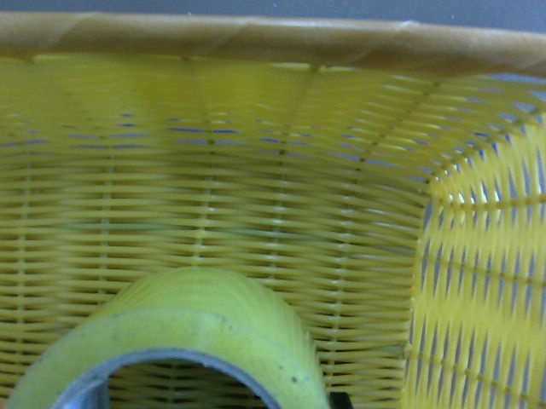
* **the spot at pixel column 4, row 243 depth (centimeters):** 16.7
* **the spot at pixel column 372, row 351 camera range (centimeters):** 17.5
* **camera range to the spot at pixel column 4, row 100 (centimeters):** 13.4
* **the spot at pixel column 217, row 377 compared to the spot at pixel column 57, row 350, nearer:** spot at pixel column 57, row 350
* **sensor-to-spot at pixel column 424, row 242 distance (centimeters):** 16.9
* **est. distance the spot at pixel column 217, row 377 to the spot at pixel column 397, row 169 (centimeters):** 11.9
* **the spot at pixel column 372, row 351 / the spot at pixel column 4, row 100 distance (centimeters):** 17.4
